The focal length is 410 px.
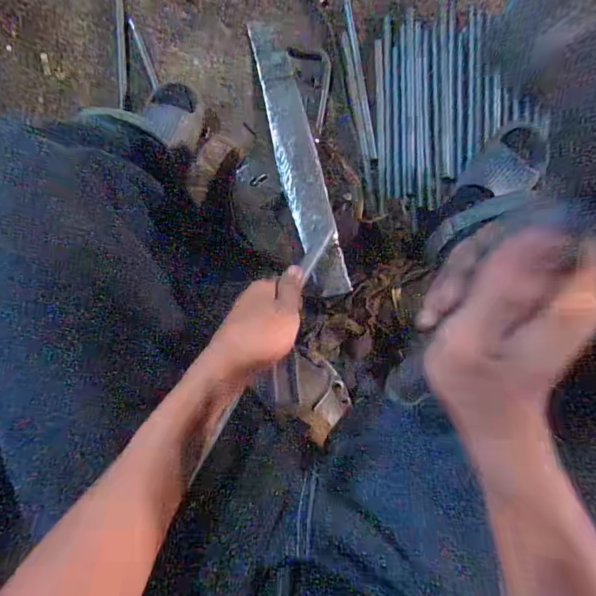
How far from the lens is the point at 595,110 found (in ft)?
1.874

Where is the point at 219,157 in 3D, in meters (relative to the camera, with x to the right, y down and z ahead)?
(-0.116, -0.207, 0.588)

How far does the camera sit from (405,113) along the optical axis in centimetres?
76.7

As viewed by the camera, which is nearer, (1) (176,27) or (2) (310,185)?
(2) (310,185)

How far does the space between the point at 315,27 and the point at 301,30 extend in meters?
0.026

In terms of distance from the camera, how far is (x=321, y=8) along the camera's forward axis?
2.434 feet

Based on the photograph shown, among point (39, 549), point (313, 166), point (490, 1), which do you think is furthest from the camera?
point (490, 1)

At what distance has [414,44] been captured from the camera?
0.750m

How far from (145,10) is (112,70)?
0.120 m

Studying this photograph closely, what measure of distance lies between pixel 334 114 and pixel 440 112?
7.70 inches

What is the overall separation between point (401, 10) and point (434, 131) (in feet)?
0.745

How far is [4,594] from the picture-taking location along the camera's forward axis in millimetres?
226

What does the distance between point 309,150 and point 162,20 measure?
50.5cm

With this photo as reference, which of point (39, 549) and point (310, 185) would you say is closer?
point (39, 549)

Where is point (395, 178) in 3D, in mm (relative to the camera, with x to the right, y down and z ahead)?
(182, -225, 765)

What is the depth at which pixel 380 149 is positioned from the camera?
0.764 metres

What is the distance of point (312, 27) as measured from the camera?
74.6 cm

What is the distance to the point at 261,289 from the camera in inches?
14.42

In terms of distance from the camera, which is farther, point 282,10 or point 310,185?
point 282,10

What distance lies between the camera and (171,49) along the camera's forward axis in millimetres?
719

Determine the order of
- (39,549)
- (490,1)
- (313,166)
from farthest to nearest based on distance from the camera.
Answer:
1. (490,1)
2. (313,166)
3. (39,549)

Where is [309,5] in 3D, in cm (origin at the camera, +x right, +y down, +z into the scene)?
(2.1, -54.4, 74.1)

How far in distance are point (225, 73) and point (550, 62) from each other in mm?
547
